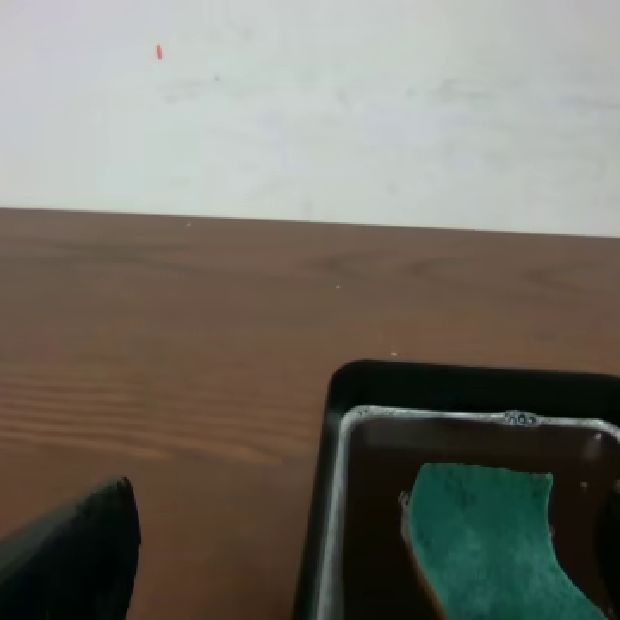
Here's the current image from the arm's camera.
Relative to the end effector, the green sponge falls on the right.
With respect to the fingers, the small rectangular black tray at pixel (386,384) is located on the right.
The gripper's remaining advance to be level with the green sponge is 12cm.
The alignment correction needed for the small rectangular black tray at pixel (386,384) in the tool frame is 1cm right and 12cm down.
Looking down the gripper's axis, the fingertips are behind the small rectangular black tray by 21cm.
